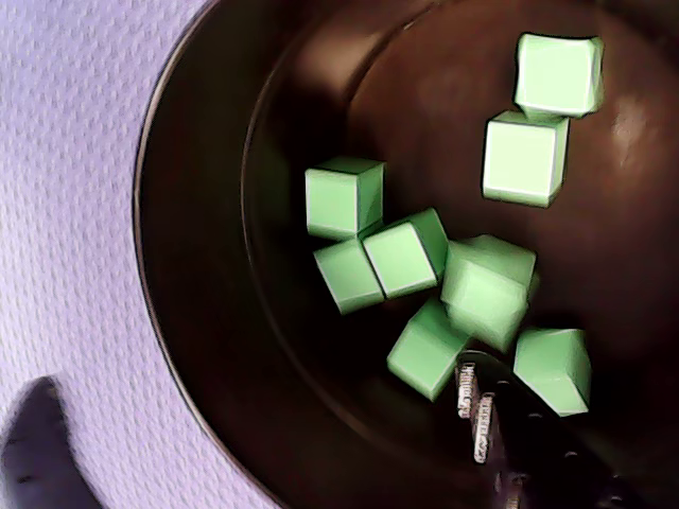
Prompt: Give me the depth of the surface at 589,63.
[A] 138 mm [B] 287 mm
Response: A

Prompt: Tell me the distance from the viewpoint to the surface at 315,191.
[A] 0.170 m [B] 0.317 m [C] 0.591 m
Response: A

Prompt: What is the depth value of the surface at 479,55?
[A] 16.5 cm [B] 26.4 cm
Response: A

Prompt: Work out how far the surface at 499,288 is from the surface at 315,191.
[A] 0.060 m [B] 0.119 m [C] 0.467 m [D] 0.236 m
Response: A

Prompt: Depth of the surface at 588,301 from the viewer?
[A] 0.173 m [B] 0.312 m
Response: A

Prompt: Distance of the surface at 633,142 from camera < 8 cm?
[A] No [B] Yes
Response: A

